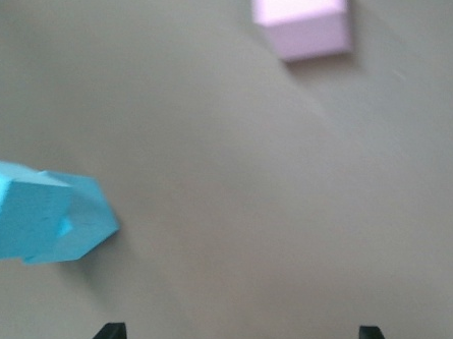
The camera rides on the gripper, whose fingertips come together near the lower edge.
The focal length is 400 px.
### With depth held fixed, what translation aligns the gripper with the blue block near (90, 222)? (Unit: inches) A rough figure will do.
left: 6 inches, then up: 0 inches

